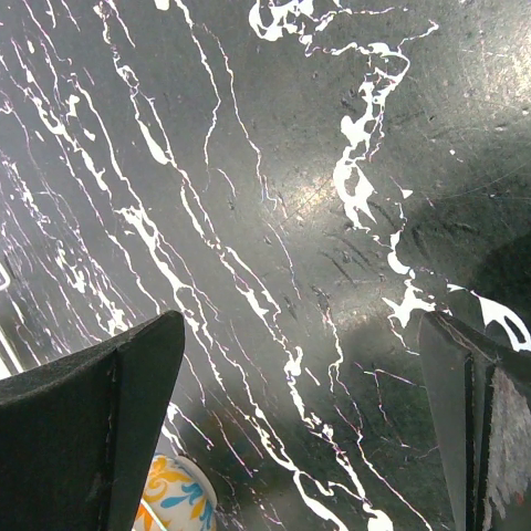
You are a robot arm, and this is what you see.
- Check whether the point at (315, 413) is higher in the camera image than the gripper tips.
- no
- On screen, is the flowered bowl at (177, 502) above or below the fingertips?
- below
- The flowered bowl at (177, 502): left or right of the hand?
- left
